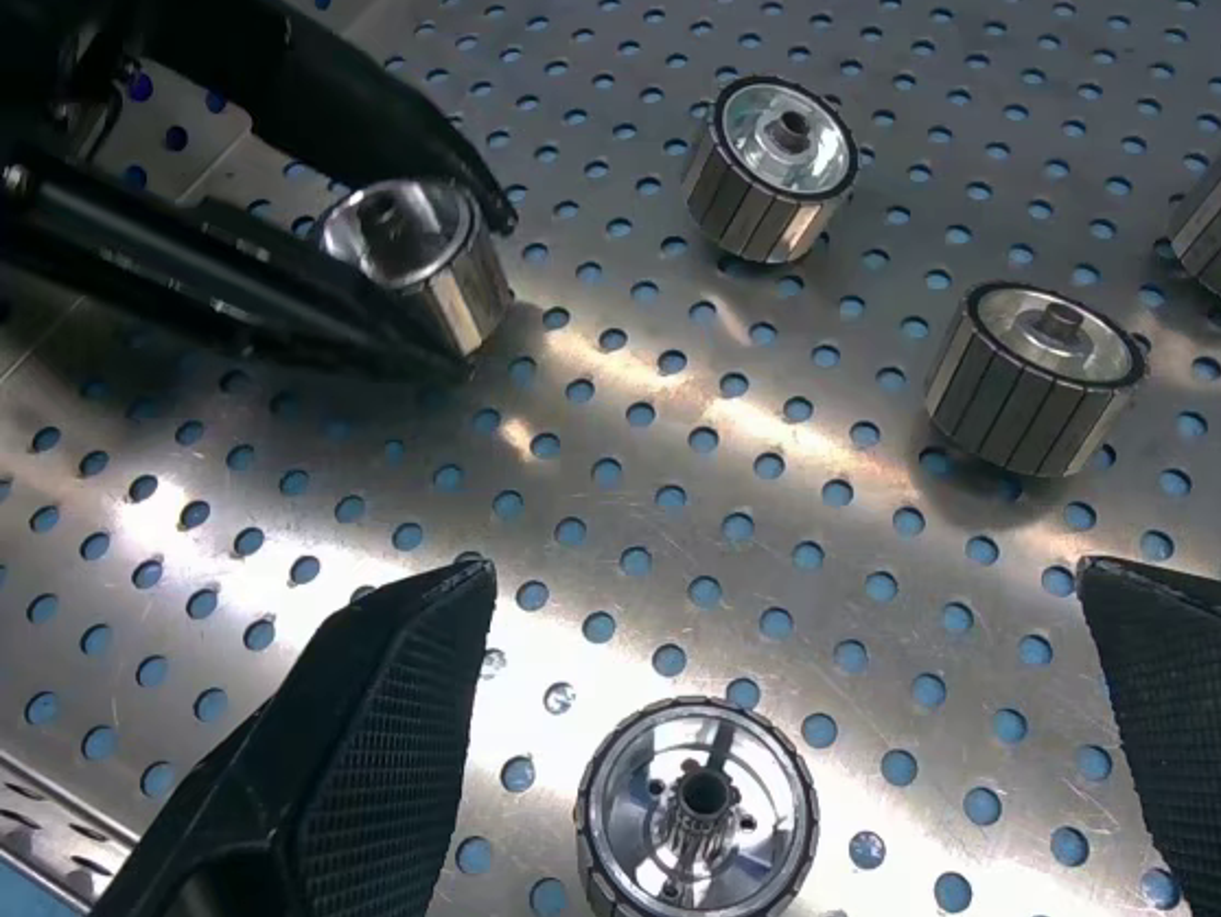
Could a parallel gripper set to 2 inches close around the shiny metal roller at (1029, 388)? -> yes
